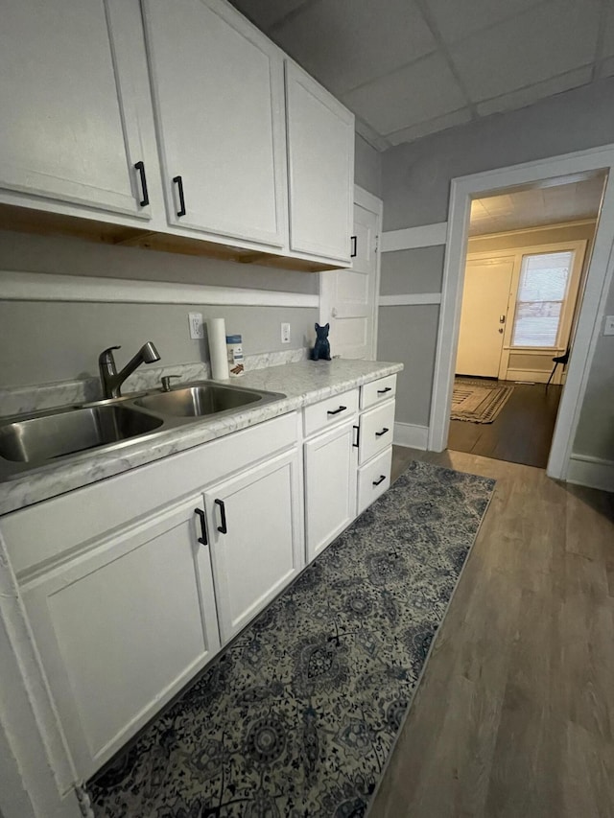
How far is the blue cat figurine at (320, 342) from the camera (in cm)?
220.7
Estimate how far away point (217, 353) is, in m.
1.574
